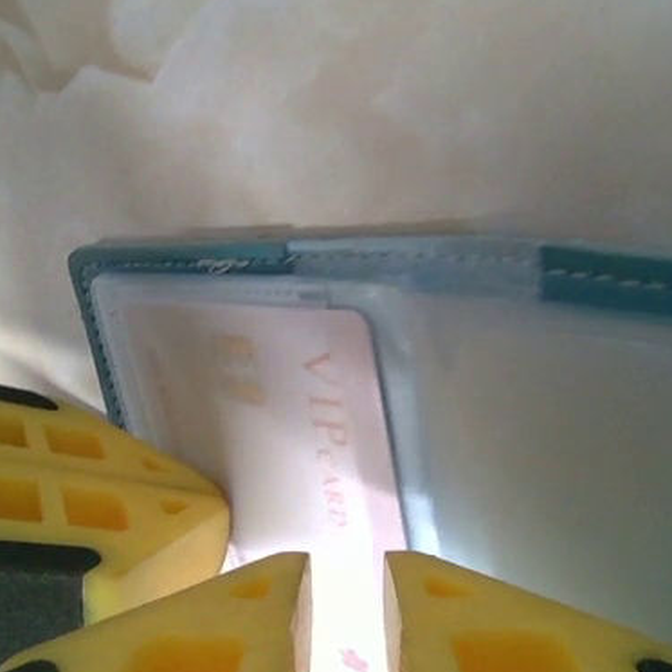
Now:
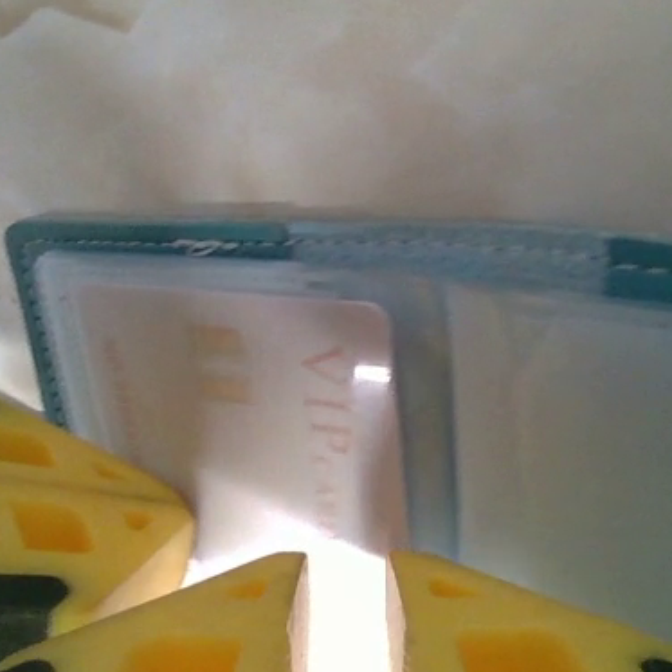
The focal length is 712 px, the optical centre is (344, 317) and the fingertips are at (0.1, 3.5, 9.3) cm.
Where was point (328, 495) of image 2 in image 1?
[334, 484]
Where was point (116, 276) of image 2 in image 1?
[153, 293]
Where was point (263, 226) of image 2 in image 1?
[269, 245]
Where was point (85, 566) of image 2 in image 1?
[119, 541]
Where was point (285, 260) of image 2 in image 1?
[286, 275]
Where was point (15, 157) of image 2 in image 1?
[72, 194]
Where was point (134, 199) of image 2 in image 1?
[165, 225]
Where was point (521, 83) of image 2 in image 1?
[466, 109]
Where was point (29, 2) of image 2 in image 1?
[76, 62]
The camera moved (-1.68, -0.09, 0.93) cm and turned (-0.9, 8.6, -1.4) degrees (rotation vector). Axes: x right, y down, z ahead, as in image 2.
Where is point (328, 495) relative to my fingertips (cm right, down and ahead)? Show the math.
Match in image 1: (334, 484)
Lens distortion: small
With the camera's turn undone = (334, 484) rotated by (0.9, -8.6, 1.4) degrees = (222, 473)
Parallax in x = 222 - 328 = -106 px
Pixels from centre = 222 - 344 = -122 px
Depth = (focal length * move right - pixels from centre * move ahead) / parallax = (712 * (-1.68) - (-122) * 0.93) / (-106) = (-1196.16 - (-113.46)) / (-106) = -1082.7 / (-106) = 10.2 cm
Right of the camera = (x - centre x) * depth / focal length = (328 - 344) * 10.2 / 712 = -0.2 cm
Down from the camera = (y - centre y) * depth / focal length = (495 - 317) * 10.2 / 712 = 2.5 cm
Offset = (right, down, depth) - fingertips = (-0.2, 2.5, 10.2) - (0.1, 3.5, 9.3) = (-0.3, -1.0, 0.9) cm
If I closed now, would that point be between the fingertips? maybe
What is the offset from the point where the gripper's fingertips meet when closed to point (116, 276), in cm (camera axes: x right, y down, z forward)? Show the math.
Match in image 1: (153, 293)
Lens distortion: small
With the camera's turn undone = (153, 293) rotated by (0.9, -8.6, 1.4) degrees = (33, 274)
Parallax in x = 33 - 116 = -83 px
Pixels from centre = 33 - 344 = -311 px
Depth = (focal length * move right - pixels from centre * move ahead) / parallax = (712 * (-1.68) - (-311) * 0.93) / (-83) = (-1196.16 - (-289.23)) / (-83) = -906.93 / (-83) = 10.9 cm
Right of the camera = (x - centre x) * depth / focal length = (116 - 344) * 10.9 / 712 = -3.5 cm
Down from the camera = (y - centre y) * depth / focal length = (276 - 317) * 10.9 / 712 = -0.6 cm
Offset = (right, down, depth) - fingertips = (-3.5, -0.6, 10.9) - (0.1, 3.5, 9.3) = (-3.6, -4.1, 1.6) cm
If I closed now, would that point be between the fingertips? no
